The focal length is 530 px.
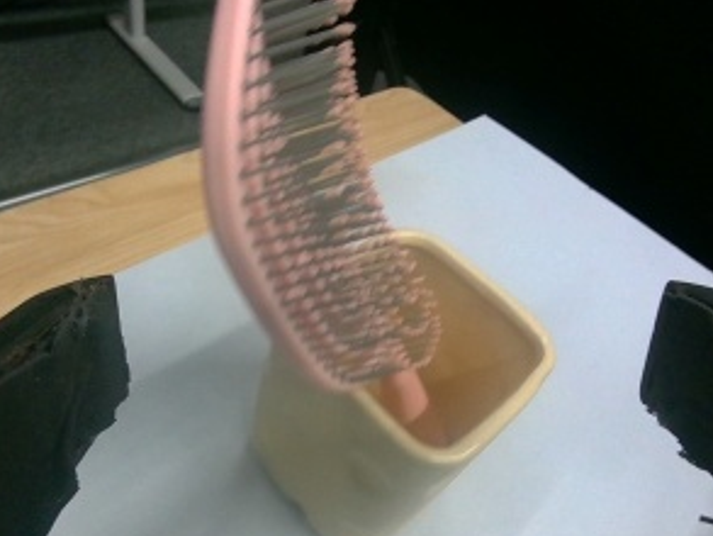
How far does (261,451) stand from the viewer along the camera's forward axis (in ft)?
0.773

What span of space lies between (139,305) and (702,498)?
33.5cm

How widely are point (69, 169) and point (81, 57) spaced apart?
493 mm

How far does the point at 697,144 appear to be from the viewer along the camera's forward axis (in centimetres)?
78.4

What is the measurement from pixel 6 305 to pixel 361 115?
34.5 centimetres

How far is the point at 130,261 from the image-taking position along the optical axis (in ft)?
1.081

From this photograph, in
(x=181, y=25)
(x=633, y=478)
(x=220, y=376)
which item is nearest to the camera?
(x=220, y=376)

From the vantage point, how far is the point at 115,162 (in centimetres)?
124.4

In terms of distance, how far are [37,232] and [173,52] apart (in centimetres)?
149.9

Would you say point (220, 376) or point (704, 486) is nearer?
point (220, 376)

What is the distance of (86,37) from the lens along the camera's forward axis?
5.078 feet

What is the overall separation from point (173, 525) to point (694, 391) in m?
0.212

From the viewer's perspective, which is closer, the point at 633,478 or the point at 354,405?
the point at 354,405

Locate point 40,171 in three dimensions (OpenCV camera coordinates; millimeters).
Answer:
(-715, -218, 1161)

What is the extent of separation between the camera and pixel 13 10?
154.4cm

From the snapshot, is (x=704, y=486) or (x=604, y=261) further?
(x=604, y=261)

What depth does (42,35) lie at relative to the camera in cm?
150.4

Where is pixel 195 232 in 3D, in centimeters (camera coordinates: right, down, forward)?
(-11.1, -2.4, 36.0)

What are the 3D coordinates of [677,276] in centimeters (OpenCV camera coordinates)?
(26.2, 0.7, 44.0)

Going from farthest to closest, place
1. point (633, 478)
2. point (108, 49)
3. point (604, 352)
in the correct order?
point (108, 49)
point (604, 352)
point (633, 478)

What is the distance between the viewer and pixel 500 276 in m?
0.383

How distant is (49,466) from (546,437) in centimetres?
28.7

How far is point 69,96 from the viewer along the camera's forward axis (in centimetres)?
135.5
